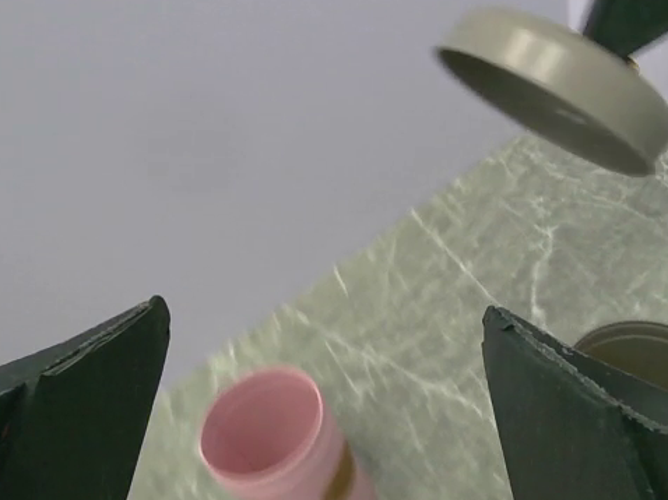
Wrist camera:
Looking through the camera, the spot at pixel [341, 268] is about 78.2 cm away.
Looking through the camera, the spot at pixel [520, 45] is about 20.6 cm away.
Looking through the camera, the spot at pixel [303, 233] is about 74.3 cm away.
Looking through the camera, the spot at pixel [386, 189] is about 79.2 cm away.
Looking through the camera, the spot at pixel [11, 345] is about 58.9 cm away.
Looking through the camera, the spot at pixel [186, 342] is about 70.6 cm away.
